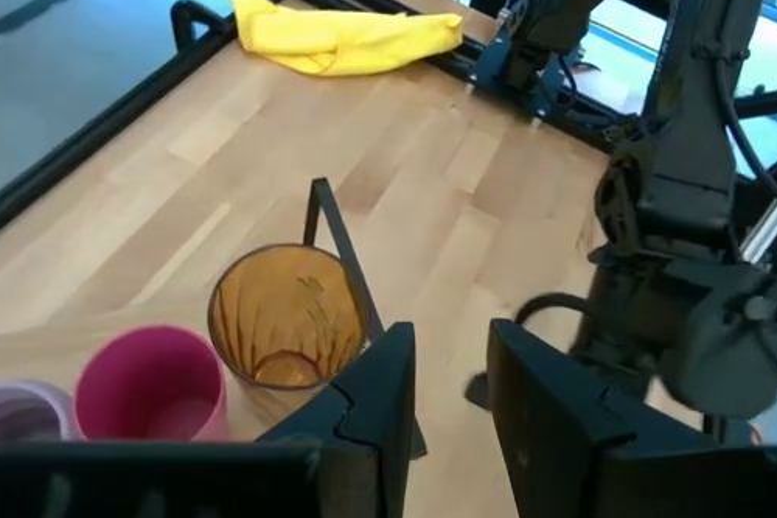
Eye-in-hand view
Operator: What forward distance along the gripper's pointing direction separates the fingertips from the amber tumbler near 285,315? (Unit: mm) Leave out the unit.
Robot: 239
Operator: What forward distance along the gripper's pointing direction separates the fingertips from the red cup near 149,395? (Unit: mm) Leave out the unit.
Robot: 186
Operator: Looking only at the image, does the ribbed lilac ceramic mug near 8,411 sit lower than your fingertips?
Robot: Yes
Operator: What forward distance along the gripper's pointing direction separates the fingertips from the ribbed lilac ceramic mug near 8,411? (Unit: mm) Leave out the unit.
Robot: 151
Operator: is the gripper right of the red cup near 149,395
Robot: Yes
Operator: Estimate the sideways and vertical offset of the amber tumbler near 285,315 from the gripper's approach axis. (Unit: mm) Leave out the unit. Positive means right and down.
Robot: (-91, 109)
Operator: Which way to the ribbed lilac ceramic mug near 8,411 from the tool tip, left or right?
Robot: left
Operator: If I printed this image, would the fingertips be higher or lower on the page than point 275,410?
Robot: Higher
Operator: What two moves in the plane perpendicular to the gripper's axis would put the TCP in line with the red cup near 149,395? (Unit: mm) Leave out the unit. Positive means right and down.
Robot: (-174, 144)
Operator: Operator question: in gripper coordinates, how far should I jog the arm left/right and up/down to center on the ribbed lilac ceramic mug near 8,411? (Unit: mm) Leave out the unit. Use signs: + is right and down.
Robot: (-241, 131)
